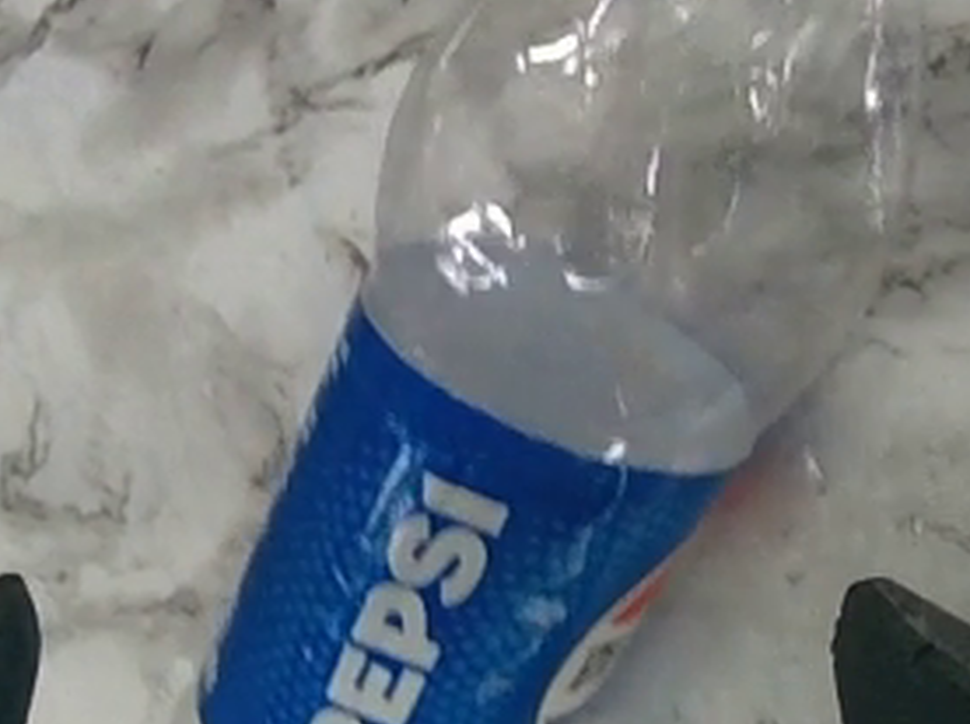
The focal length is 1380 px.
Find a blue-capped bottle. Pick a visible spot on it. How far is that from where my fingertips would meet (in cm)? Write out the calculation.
Where the fingertips would meet: pixel (429, 620), depth ≈ 14.9 cm
Blue-capped bottle: pixel (649, 159), depth ≈ 16.2 cm
Forward = object depth - fingertip depth = 16.2 - 14.9 = 1.3 cm
Right of the fingertips ≈ 2.5 cm
Down from the fingertips ≈ -5.3 cm
Straight-line distance = sqrt(forward^2 + right^2 + down^2) = sqrt(1.3^2 + 2.5^2 + (-5.3)^2) = 6.0 cm
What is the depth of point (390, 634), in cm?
18.4
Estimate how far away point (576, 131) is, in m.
0.161
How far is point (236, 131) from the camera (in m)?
0.256
